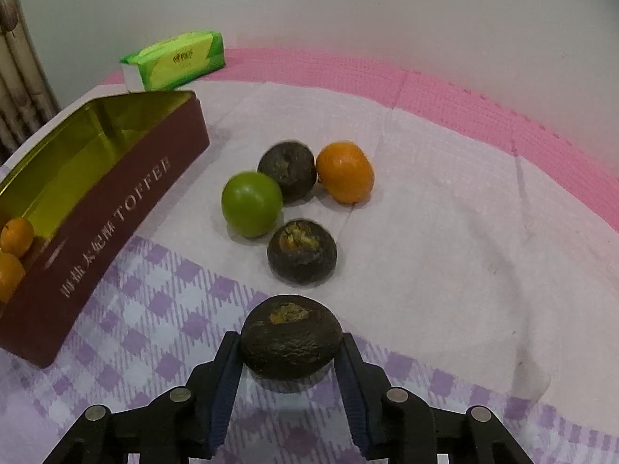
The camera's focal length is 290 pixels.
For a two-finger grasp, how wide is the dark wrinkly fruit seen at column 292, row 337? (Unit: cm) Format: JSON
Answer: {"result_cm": 4.0}
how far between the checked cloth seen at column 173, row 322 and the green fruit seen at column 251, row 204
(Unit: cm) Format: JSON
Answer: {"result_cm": 7.7}
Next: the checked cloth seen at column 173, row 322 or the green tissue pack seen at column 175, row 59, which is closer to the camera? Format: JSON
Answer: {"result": "checked cloth"}
